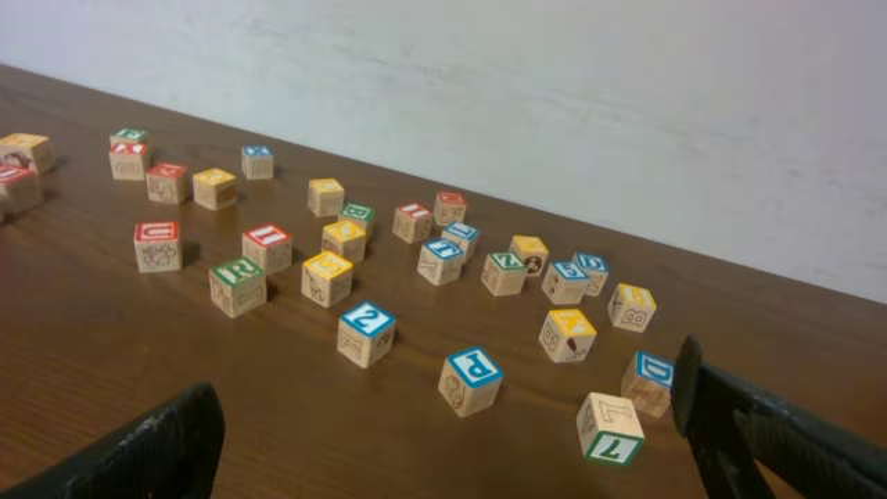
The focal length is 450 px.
Break down the path from the hand to the plain-sided cube seen at (607,424) into its three gripper-frame parts. I need it in centimeters.
Answer:
right by 10.4 centimetres, down by 14.6 centimetres, forward by 13.7 centimetres
How far ahead along the tool axis is the yellow-faced cube seen at (568,334) from the TCP? I need it in centimeters.
Answer:
~21.9 centimetres
can u tell if the yellow-faced cube seen at (568,334) is left or right of gripper
Answer:
right
